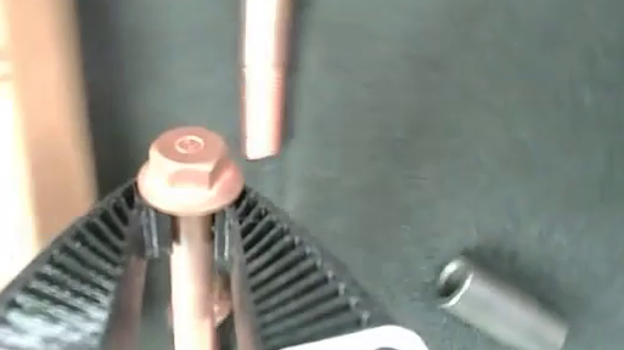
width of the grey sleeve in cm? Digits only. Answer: 1.7
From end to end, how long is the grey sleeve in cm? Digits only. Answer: 4.3
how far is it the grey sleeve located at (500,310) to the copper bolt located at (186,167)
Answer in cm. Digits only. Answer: 11.8
